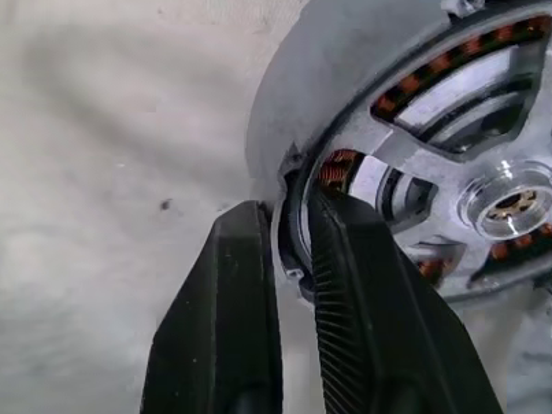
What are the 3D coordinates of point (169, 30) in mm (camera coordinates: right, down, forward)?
(-29, -48, 143)

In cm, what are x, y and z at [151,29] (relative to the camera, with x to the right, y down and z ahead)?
(-3.4, -4.8, 14.2)

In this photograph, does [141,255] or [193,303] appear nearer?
[193,303]

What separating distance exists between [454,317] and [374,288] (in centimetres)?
1.0

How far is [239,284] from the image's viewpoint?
71mm

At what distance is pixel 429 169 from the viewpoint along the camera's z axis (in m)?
0.10

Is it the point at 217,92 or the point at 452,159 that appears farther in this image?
the point at 217,92

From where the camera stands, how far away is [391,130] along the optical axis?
89 millimetres

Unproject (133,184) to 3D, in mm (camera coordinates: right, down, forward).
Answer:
(-39, -6, 145)

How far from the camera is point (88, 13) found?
5.37 inches

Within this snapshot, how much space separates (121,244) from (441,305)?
99 mm

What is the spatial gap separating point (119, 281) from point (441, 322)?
10.2 centimetres

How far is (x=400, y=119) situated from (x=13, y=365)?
12.0 cm

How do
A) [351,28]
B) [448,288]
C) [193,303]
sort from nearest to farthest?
[193,303] < [351,28] < [448,288]

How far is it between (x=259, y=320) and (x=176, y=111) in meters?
0.09

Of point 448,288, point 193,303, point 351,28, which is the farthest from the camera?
point 448,288

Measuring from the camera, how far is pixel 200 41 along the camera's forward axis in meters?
0.15

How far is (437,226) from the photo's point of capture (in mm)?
108

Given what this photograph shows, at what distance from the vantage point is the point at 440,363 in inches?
2.54

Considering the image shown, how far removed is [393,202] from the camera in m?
0.11

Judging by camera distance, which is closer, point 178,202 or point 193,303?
point 193,303

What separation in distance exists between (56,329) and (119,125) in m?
0.06

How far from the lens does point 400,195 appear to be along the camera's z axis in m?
0.10
